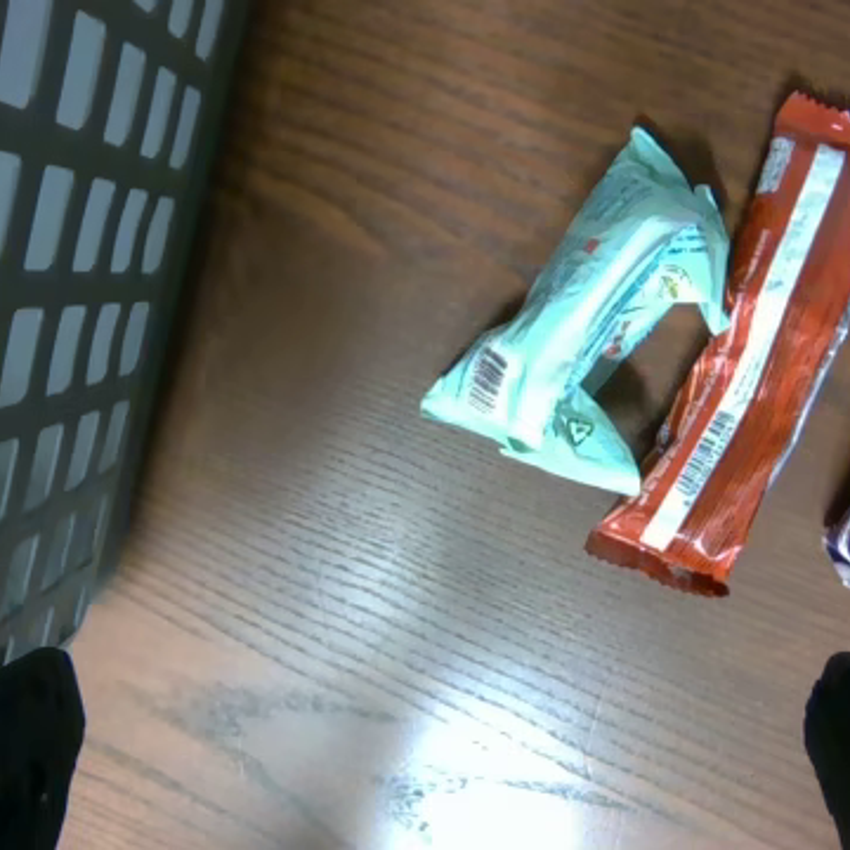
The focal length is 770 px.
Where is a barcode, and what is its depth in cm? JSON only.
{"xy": [492, 364], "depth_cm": 26.0}
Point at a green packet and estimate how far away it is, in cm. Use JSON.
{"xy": [638, 258], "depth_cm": 23.9}
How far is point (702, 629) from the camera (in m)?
0.300
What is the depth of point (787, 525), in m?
0.289
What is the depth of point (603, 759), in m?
0.313
